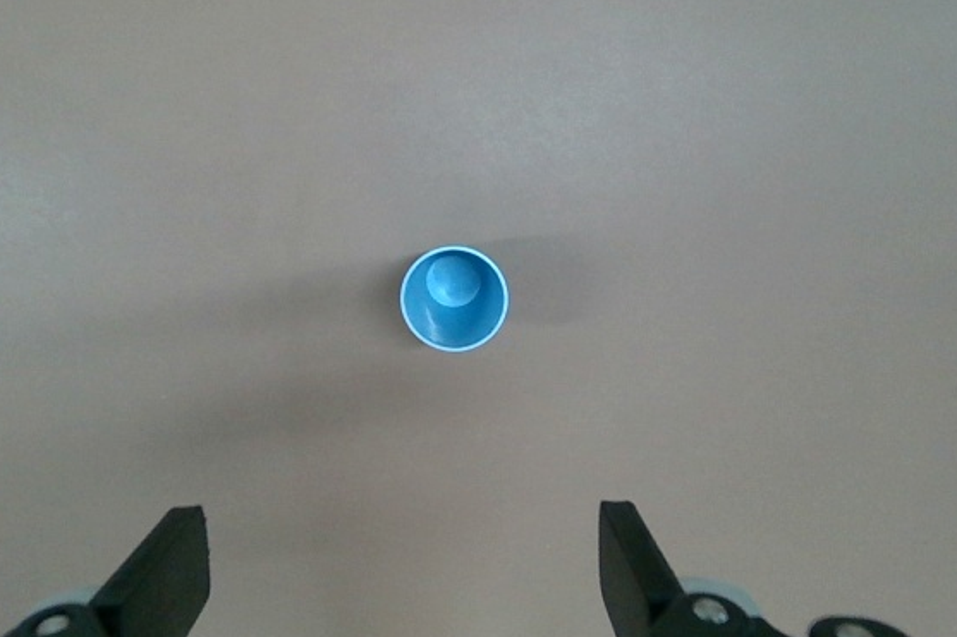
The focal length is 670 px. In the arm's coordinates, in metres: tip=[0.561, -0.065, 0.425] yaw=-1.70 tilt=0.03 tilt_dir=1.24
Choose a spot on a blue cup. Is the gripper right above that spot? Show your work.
Blue cup: at (452, 287)
Spot straight below the gripper: (446, 287)
Gap right in the image ≈ 0.005 m
Gap up in the image ≈ 0.000 m
Image right, in the arm's axes = (cos(yaw), sin(yaw)) = (cos(-1.70), sin(-1.70)) = (-0.129, -0.992)
Image up, in the arm's axes = (-sin(yaw), cos(yaw)) = (0.992, -0.129)
Move = gap right · image right + gap up · image up = 0.005 · (-0.129, -0.992) + 0.000 · (0.992, -0.129) = (-0.001, -0.005) m
Goal = tip + move = (0.561, -0.065) + (-0.001, -0.005) = (0.560, -0.070) m
Distance to move = √((-0.001)² + (-0.005)²) = 0.005 m
Lined up (within 0.02 m)? 0.005 < 0.02, so yes
